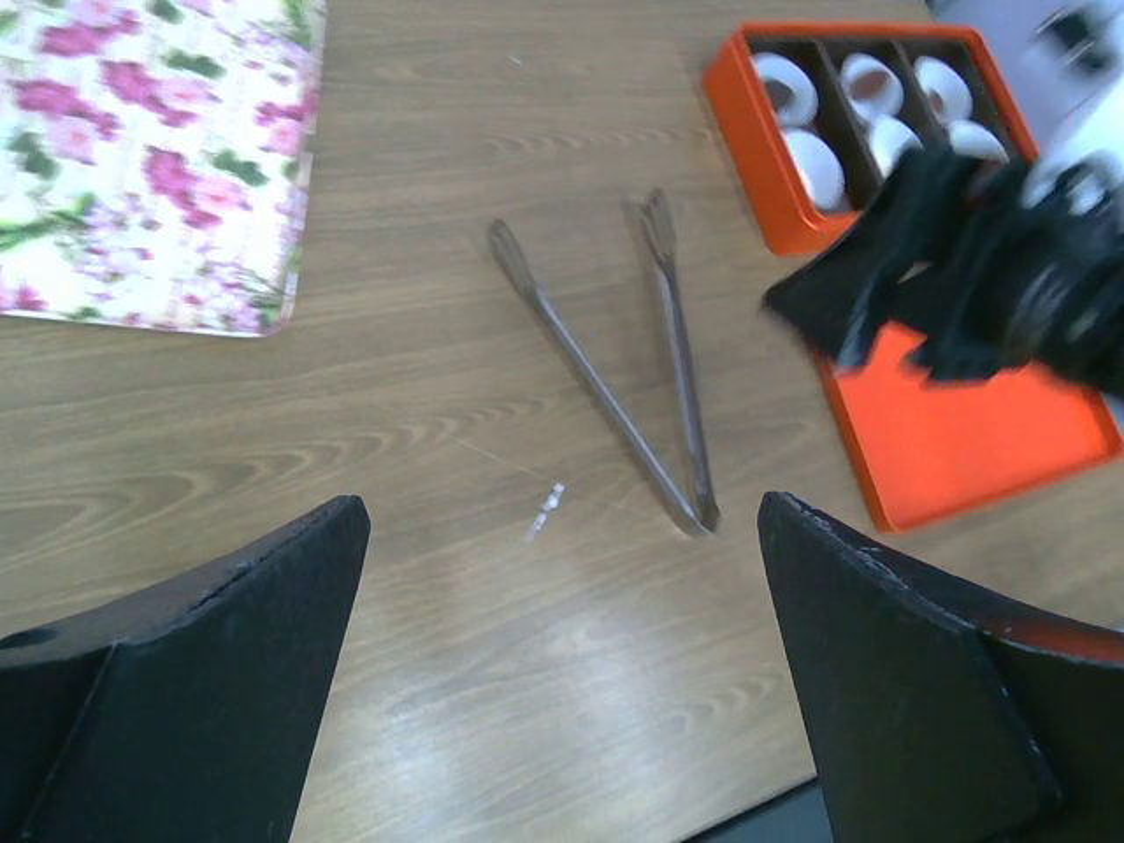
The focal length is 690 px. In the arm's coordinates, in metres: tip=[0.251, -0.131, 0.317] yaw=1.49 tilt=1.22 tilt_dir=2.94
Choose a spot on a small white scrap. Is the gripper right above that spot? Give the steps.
Small white scrap: at (552, 501)
Where the gripper would land: (414, 604)
Offset right in the picture ≈ 0.089 m
Offset up in the picture ≈ 0.070 m
Picture right, in the arm's axes = (cos(yaw), sin(yaw)) = (cos(1.49), sin(1.49)) = (0.081, 0.997)
Picture up, in the arm's axes = (-sin(yaw), cos(yaw)) = (-0.997, 0.081)
Move = offset right × picture right + offset up × picture up = 0.089 × (0.081, 0.997) + 0.070 × (-0.997, 0.081) = (-0.063, 0.094) m
Target = tip + move = (0.251, -0.131) + (-0.063, 0.094) = (0.188, -0.037) m
Length of the move = √((-0.063)² + 0.094²) = 0.113 m
Lined up (within 0.02 m)? 0.113 ≥ 0.02, so no
